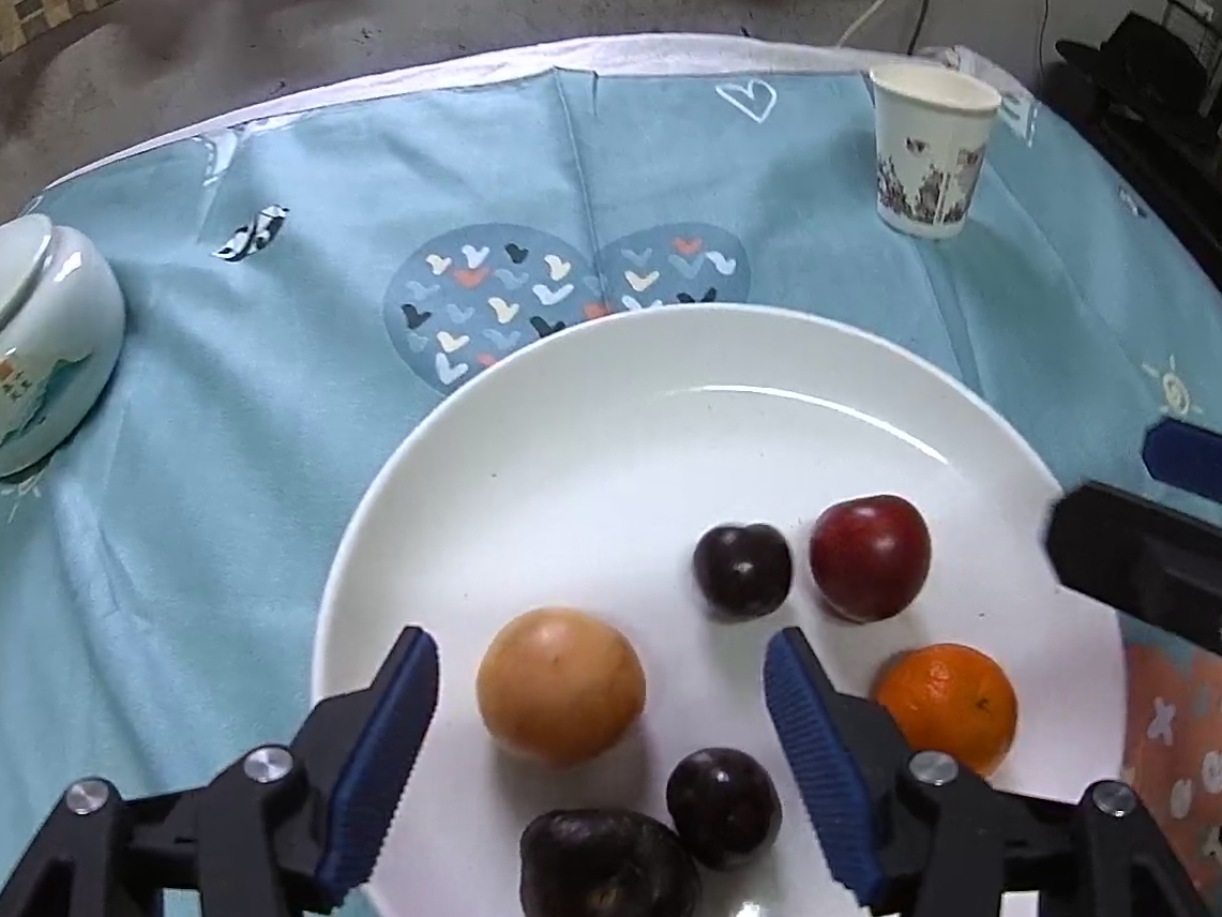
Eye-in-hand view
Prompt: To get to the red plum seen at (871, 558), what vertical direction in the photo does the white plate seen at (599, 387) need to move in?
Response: down

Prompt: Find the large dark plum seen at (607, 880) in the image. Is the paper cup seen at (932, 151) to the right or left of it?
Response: right

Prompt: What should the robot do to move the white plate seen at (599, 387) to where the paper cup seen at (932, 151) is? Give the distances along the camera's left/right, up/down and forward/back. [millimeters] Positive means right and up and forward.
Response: 165, 128, 37

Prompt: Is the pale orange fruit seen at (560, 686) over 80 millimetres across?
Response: no

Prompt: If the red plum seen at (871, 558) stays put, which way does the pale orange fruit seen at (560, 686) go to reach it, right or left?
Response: right

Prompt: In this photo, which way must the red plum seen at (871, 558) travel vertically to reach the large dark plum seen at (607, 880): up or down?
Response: down

